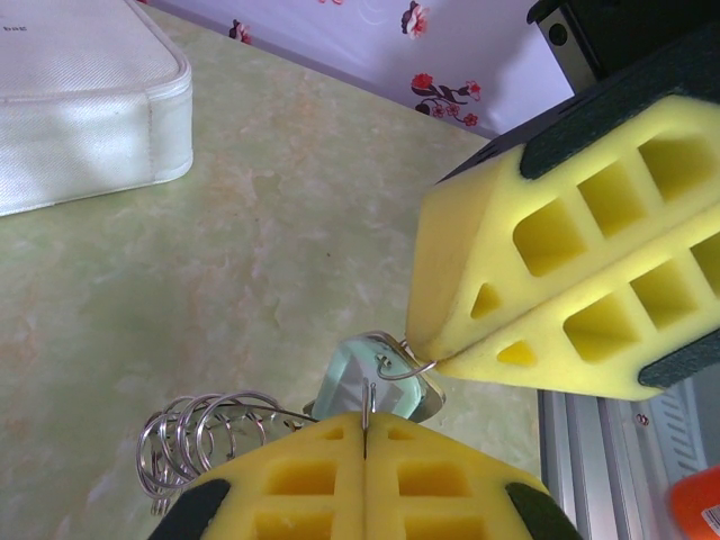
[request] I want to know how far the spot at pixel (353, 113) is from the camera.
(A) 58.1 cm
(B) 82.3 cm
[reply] A
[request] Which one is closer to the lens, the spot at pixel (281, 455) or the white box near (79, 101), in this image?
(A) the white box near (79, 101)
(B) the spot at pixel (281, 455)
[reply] B
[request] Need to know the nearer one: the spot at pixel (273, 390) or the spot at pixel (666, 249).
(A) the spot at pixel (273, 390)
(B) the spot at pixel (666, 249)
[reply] B
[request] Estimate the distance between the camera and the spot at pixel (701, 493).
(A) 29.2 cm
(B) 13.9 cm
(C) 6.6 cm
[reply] A
